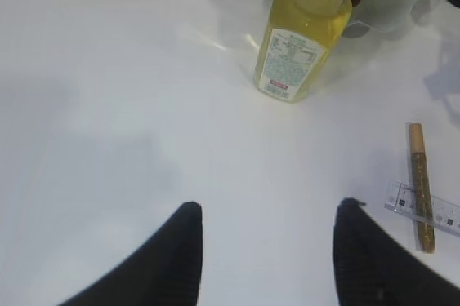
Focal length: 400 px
**Question:** What vertical correction in the tool frame aligns the tool tip with the bottle at (311,9)? Use cm. Round it. Just the number. Count down as positive.
**Answer:** -5

**Question:** For the next grasp on the bottle at (311,9), shift left or shift right?
**Answer:** right

